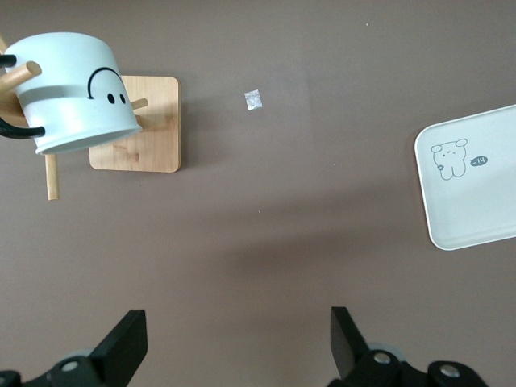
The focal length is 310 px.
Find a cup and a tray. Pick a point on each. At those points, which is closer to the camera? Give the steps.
Cup: pixel (76, 93), depth ≈ 25.6 cm
Tray: pixel (475, 181), depth ≈ 52.3 cm
Comparison: 25.6 < 52.3
Closer to the camera: cup
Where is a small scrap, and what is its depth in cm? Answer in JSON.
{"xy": [253, 99], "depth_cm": 52.4}
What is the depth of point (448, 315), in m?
0.564
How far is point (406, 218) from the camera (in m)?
0.541
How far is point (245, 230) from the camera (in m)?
0.561
